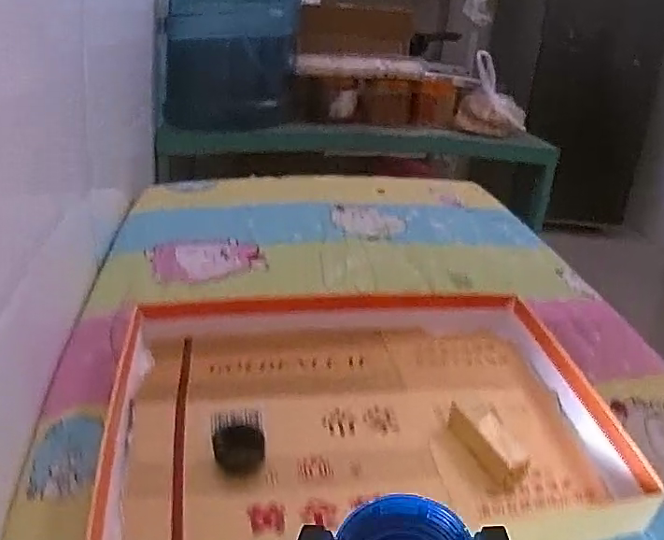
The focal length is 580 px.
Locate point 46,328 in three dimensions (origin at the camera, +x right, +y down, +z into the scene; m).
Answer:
(-0.218, 0.034, 0.399)

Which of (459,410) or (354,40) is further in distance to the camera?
(354,40)

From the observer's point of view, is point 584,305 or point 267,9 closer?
point 584,305

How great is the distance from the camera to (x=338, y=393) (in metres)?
0.37

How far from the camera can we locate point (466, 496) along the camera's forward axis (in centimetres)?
29.8

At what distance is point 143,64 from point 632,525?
888 millimetres

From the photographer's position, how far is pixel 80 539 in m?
0.26

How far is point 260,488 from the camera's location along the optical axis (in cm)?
29.7

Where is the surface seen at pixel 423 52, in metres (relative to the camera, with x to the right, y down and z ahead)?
(0.338, -0.890, 2.202)

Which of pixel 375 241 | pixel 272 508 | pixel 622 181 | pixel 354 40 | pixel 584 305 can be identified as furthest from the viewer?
pixel 622 181

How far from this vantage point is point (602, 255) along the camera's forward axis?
6.791 feet

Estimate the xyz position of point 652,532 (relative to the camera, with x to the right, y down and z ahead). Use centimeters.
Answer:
(18.7, 14.8, 27.3)

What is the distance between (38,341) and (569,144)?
84.85 inches

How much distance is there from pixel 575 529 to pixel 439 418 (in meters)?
0.12

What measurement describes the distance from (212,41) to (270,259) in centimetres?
65.0

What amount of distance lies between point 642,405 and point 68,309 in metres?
0.47

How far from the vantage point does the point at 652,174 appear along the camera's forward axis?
7.370 feet

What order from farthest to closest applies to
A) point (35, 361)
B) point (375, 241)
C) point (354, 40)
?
point (354, 40) > point (375, 241) > point (35, 361)

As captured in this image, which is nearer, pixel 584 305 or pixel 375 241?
pixel 584 305

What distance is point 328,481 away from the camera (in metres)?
0.30

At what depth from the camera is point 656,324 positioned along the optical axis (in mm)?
1610

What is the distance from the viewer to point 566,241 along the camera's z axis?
2172 mm

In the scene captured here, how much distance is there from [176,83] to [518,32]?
4.932ft
